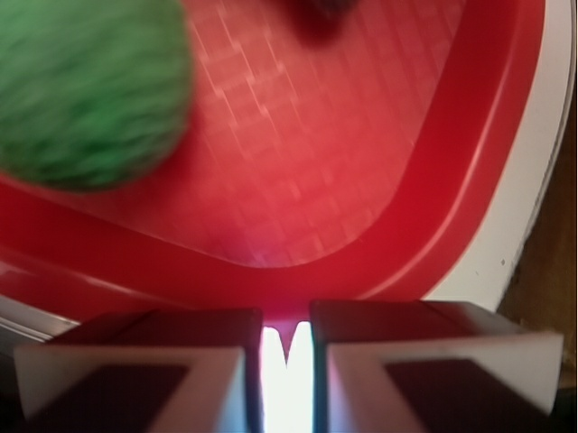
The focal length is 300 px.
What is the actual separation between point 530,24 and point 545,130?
0.05m

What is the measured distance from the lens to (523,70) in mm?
71

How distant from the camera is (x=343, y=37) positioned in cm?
8.1

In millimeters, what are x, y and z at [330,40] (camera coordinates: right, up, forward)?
(16, 50, 80)

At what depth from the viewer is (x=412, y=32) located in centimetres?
8.3

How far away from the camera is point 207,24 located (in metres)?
0.07

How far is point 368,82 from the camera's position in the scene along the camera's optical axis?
0.09 m

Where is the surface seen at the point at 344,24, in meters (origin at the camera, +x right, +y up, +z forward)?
(0.019, 0.054, 0.080)

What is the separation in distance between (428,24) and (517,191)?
6.6 centimetres

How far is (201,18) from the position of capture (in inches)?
2.93

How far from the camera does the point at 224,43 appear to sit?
7.7 cm

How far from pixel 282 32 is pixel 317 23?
10mm

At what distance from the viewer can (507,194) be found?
3.98 inches

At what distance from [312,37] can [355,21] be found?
0.043ft

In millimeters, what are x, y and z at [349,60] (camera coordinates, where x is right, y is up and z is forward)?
(21, 45, 82)

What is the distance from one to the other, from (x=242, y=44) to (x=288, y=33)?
0.01m

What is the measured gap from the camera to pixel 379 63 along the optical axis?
84 mm
